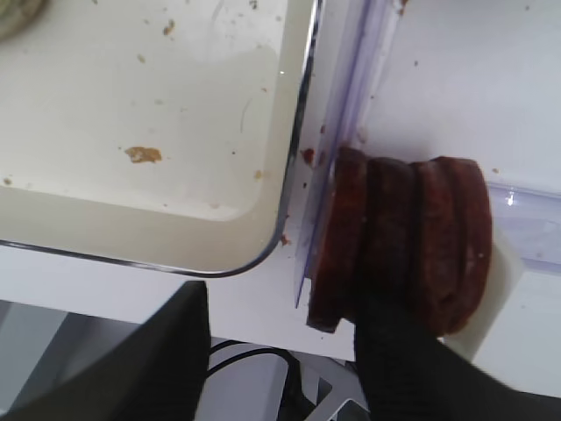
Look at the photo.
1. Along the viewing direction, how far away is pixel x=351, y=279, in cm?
About 12.0 cm.
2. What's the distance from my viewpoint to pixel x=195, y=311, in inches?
About 4.0 in.
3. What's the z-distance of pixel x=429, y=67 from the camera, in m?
About 0.146 m.
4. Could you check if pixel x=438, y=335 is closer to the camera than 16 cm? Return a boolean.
True
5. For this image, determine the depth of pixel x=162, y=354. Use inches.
About 3.2 in.
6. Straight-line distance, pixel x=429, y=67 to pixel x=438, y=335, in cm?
About 8.7 cm.
